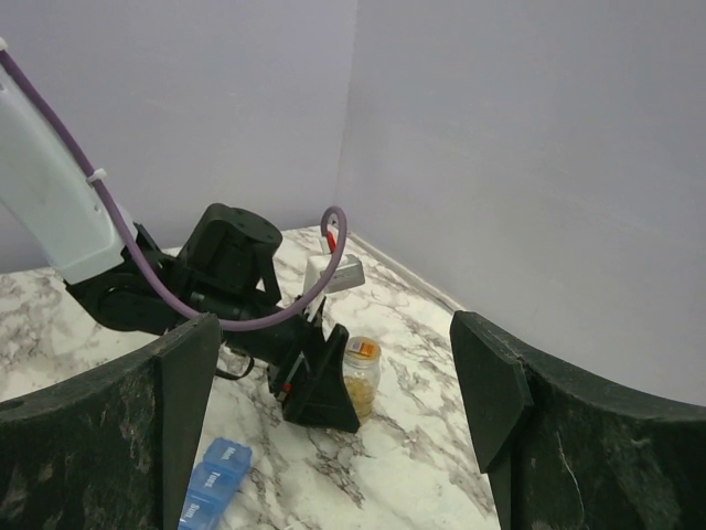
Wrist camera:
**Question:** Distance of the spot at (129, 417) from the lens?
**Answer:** roughly 3.4in

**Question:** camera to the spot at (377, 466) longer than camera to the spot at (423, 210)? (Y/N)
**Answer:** N

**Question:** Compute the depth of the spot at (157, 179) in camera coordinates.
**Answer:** roughly 28.5in

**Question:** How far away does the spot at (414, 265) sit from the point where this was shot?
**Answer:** roughly 32.3in

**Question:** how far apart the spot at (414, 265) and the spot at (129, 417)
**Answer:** roughly 29.5in

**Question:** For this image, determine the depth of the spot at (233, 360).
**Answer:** roughly 21.3in

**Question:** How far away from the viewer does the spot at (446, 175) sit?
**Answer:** roughly 28.1in

